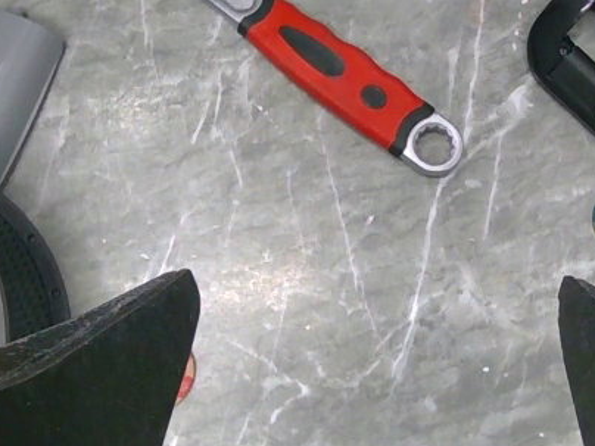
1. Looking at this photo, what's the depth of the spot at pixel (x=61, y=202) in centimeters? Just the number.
34.3
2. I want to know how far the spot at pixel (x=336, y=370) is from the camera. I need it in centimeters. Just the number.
32.5
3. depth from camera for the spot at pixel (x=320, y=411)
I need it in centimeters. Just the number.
32.2
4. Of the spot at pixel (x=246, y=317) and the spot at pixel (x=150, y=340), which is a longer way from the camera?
spot at pixel (x=246, y=317)
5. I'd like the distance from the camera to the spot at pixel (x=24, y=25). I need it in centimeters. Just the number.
33.4
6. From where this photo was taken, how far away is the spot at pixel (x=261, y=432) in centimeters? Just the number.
32.3
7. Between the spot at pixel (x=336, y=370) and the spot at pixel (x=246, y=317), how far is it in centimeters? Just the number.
5.3
